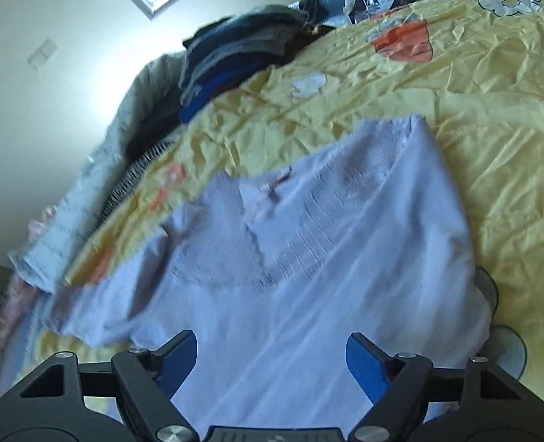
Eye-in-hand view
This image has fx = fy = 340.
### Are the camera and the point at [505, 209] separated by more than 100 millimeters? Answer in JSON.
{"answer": true}

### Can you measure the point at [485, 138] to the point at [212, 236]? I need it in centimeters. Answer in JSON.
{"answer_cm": 25.8}

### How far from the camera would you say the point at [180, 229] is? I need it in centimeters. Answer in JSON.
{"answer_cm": 37.0}

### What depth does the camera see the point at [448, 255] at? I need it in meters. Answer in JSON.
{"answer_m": 0.161}

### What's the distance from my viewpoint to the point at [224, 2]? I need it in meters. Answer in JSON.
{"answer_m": 1.725}

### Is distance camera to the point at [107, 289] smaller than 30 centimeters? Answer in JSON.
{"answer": false}

